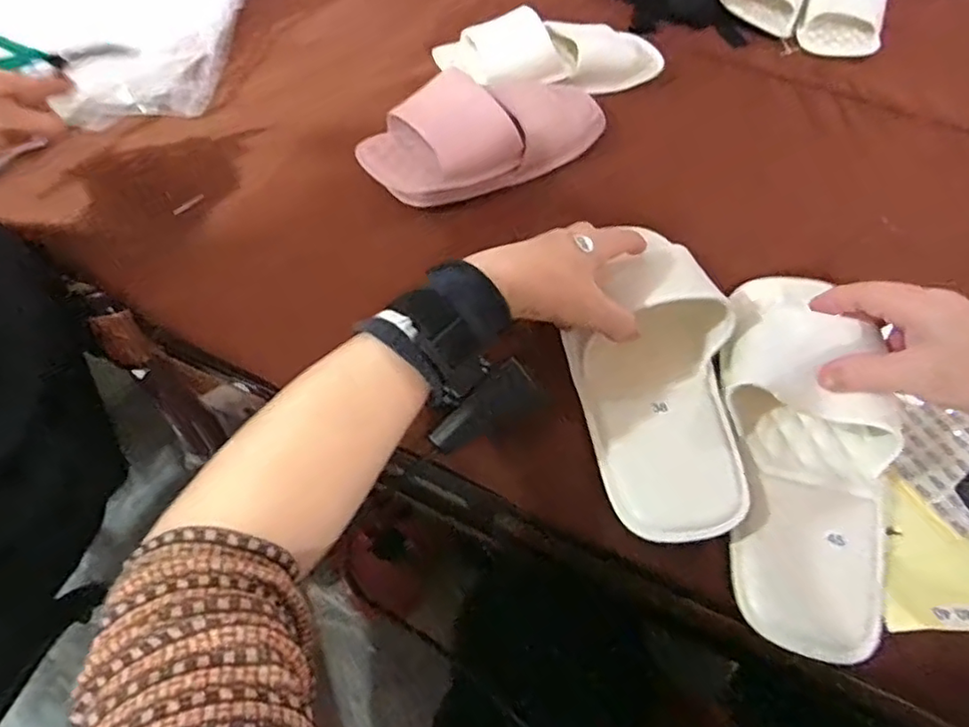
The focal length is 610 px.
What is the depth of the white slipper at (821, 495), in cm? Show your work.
Opposite edges: (804, 278), (826, 663)
True span across the line of sight ≈ 25.2 cm
Apparent span = √((826 - 804)² + (663 - 278)²) = 386 px
Distance from the camera = focal length · true span / apparent span = 610 · 25.2 / 386 = 39.8 cm
